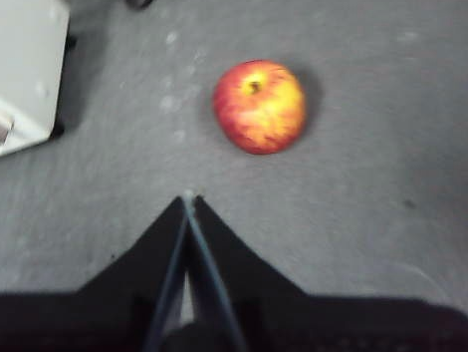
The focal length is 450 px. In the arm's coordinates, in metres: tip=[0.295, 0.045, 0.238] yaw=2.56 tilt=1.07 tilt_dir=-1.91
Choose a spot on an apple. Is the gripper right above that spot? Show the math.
Apple: at (259, 105)
Where the gripper would land: (320, 350)
Error right in the image ≈ -0.009 m
Error up in the image ≈ 0.163 m
Image right, in the arm's axes = (cos(yaw), sin(yaw)) = (cos(2.56), sin(2.56)) = (-0.836, 0.549)
Image up, in the arm's axes = (-sin(yaw), cos(yaw)) = (-0.549, -0.836)
Move = error right × image right + error up × image up = -0.009 × (-0.836, 0.549) + 0.163 × (-0.549, -0.836) = (-0.082, -0.141) m
New position = tip + move = (0.295, 0.045) + (-0.082, -0.141) = (0.213, -0.096) m
Length of the move = √((-0.082)² + (-0.141)²) = 0.163 m
Lined up (within 0.02 m)? 0.163 ≥ 0.02, so no
